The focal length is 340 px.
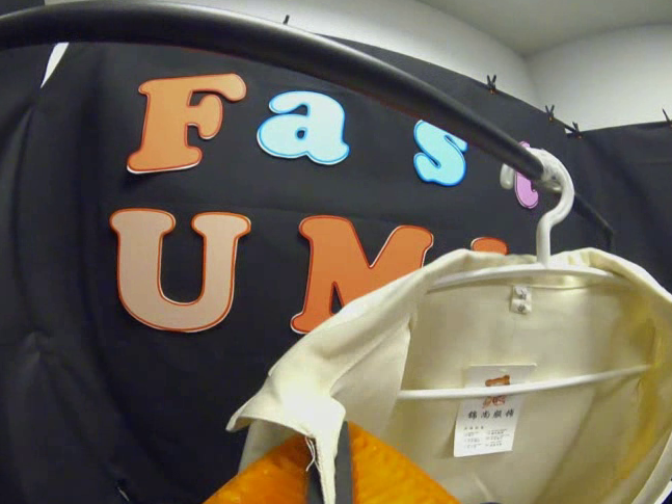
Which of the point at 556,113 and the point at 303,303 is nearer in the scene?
the point at 303,303

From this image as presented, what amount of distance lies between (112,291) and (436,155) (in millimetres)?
1051

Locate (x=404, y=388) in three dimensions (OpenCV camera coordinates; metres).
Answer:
(0.049, 0.108, 0.213)

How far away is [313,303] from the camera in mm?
857

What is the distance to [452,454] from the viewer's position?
0.20 m

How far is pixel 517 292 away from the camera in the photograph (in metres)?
0.21

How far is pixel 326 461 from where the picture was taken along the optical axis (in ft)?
0.31

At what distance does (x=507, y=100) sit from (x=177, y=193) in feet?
4.44

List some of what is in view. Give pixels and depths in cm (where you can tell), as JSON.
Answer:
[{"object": "cream shirt", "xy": [579, 334], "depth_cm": 20.3}, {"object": "white hanger", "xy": [543, 240]}, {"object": "black rail", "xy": [247, 37], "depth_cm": 8.9}]

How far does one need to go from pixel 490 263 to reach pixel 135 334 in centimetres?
86.0

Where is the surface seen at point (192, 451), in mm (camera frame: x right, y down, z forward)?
(-445, 692, 781)

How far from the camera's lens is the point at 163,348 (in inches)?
29.78

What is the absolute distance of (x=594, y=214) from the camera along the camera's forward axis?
1.087ft

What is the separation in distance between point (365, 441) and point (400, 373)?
0.08m

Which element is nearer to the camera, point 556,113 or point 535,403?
point 535,403

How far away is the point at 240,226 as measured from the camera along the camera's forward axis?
79.6cm

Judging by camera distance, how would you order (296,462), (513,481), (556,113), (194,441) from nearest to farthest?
(296,462), (513,481), (194,441), (556,113)

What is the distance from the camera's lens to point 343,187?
2.914 ft
